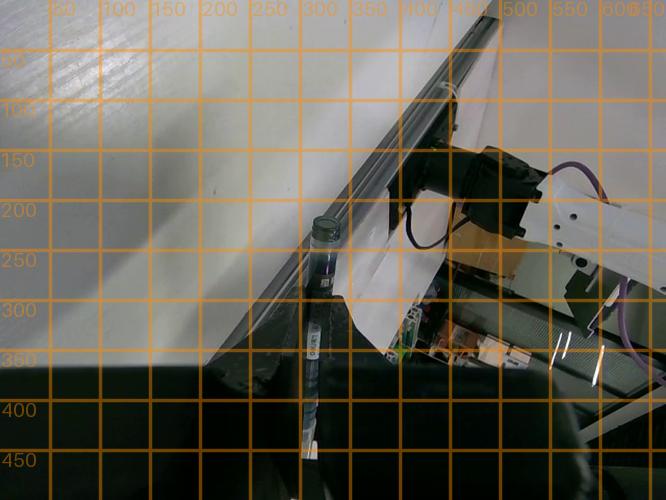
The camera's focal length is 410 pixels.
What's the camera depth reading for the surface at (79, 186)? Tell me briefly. Depth: 15.2 cm.
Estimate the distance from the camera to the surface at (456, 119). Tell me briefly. Close to 59.6 cm.
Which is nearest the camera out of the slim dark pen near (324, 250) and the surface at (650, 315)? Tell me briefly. Looks like the slim dark pen near (324, 250).
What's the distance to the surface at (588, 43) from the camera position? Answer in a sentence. That's 59.5 cm.
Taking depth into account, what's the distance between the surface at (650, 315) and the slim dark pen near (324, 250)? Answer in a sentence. My estimate is 126.8 cm.
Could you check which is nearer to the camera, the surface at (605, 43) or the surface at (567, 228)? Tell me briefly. Should be the surface at (567, 228).
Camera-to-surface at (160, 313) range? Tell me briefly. Close to 21.9 cm.
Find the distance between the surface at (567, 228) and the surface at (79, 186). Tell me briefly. Straight line: 44.2 cm.
